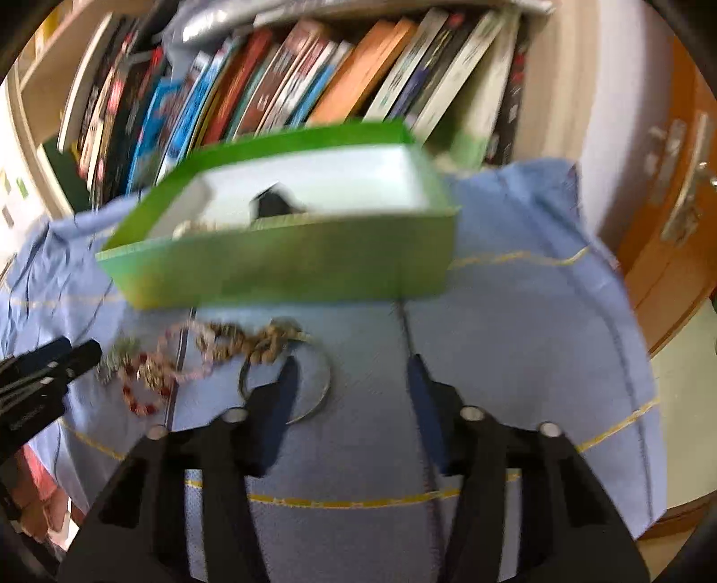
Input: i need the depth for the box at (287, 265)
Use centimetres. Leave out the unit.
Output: 16.5
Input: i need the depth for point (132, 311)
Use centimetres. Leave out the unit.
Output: 20.8
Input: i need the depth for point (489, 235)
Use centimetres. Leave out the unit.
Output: 23.4
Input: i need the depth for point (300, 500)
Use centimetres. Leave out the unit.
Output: 11.5
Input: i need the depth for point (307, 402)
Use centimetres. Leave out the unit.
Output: 15.3
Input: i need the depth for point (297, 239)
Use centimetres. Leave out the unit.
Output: 14.9
